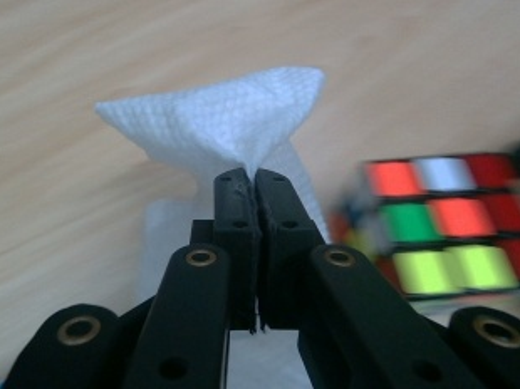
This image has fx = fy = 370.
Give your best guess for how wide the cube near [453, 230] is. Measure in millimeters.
20 millimeters.
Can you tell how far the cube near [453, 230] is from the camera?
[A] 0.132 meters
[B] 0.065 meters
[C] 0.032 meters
[A]
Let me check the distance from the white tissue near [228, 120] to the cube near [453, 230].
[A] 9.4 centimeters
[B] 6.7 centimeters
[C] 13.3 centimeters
[A]
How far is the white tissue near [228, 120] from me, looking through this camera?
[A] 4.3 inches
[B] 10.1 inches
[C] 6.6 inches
[A]
